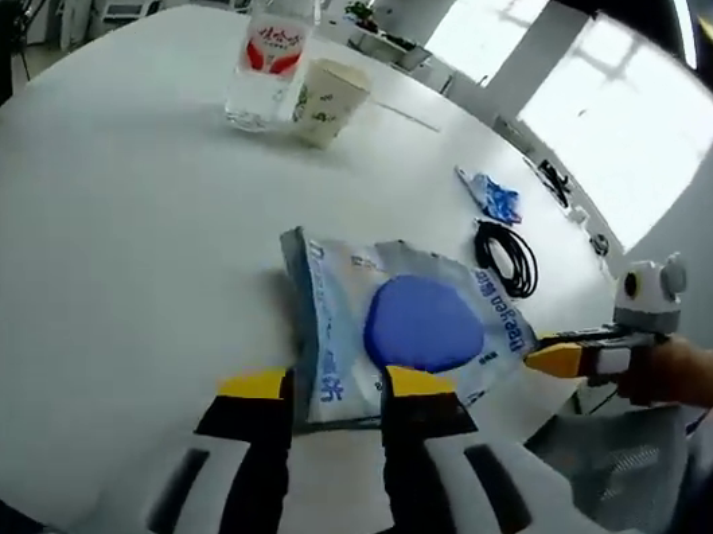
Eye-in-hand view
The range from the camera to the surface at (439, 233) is 289mm.
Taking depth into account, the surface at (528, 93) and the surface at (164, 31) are 3206mm apart.
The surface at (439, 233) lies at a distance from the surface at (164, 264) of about 252mm.
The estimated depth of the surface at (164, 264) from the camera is 131mm.
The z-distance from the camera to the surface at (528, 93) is 2179mm.
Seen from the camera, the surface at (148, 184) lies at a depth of 149mm.
